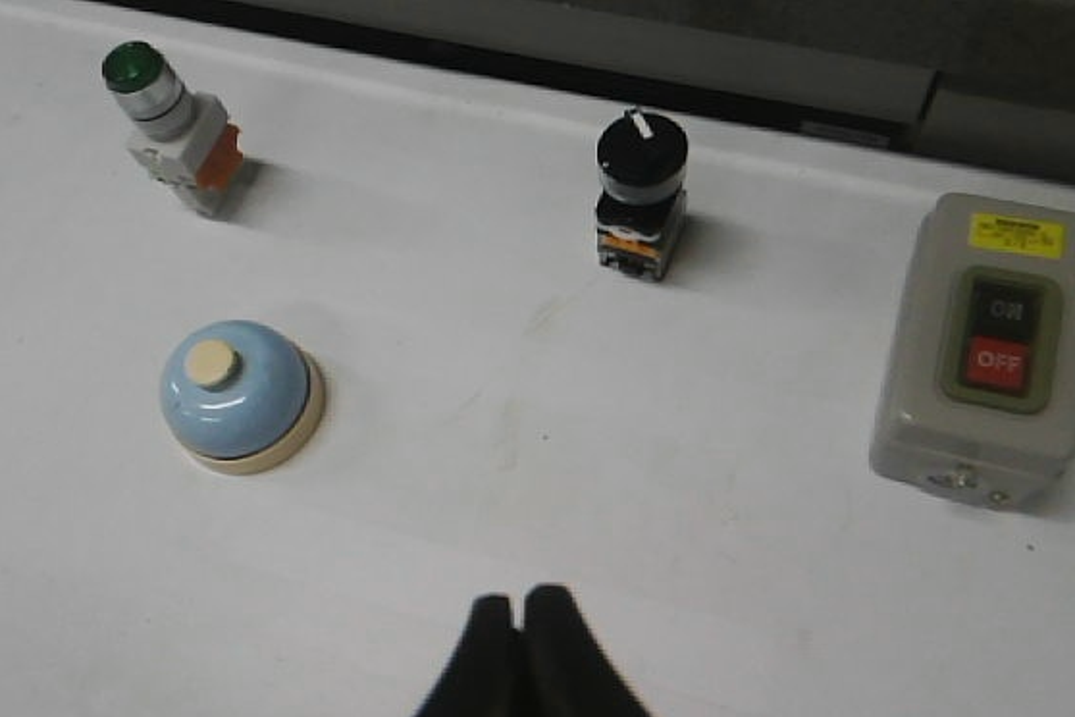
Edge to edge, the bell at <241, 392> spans 6.2 cm.
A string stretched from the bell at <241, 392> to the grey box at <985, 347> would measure 26.9 cm.
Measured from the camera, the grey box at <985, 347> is 32.2 cm away.
